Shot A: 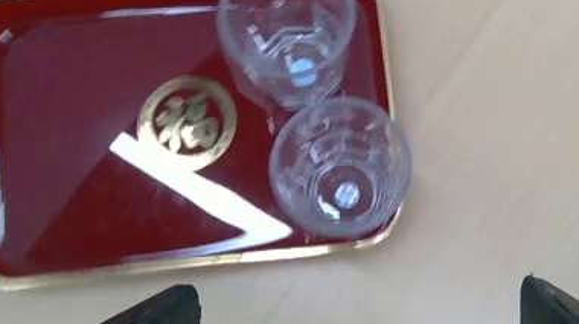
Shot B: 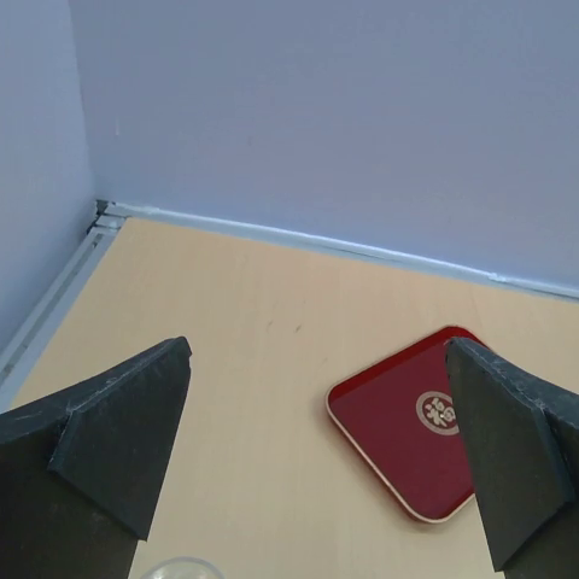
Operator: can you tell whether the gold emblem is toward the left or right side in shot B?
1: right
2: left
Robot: 1
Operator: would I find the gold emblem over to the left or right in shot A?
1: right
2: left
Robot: 2
